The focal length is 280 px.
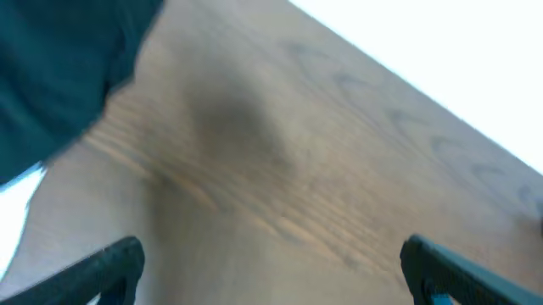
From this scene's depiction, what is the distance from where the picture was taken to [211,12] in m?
0.360

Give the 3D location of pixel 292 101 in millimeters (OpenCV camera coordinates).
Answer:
(24, -69, 366)

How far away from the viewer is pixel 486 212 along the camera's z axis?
466mm

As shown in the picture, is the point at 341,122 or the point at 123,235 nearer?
the point at 123,235

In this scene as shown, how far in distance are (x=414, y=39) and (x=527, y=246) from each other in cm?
41.5

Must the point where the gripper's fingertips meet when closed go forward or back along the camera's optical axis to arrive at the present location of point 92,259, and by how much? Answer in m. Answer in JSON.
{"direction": "back", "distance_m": 0.023}

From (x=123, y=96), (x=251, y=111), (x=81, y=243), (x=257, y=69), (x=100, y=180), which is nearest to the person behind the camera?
(x=81, y=243)

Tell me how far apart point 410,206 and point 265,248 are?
23.3cm

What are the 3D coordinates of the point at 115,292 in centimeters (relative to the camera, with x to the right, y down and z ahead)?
(-4.8, 4.2, 8.2)

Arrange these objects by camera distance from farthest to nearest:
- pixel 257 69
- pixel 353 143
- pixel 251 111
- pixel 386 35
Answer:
pixel 386 35 > pixel 353 143 > pixel 257 69 > pixel 251 111

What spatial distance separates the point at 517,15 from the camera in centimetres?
36.1

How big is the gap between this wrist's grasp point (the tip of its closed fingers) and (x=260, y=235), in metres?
0.200

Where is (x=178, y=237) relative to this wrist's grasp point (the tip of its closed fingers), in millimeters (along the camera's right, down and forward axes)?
(-87, 45, 159)

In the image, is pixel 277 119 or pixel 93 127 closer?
pixel 93 127

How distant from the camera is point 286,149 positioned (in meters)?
0.337

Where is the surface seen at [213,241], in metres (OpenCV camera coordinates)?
(-0.059, 0.086, 0.266)

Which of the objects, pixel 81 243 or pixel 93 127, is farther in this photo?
pixel 93 127

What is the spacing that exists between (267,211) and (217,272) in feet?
0.260

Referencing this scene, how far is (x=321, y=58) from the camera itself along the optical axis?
41.8 cm

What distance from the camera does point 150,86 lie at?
0.291 m

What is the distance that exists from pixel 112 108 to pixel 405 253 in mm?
279

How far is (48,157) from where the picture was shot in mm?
228

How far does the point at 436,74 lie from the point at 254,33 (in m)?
0.320

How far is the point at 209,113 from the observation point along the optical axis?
31.0 cm

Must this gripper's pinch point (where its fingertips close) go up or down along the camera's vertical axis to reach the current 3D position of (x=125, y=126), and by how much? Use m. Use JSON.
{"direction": "up", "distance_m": 0.060}

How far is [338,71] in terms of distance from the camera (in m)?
0.425
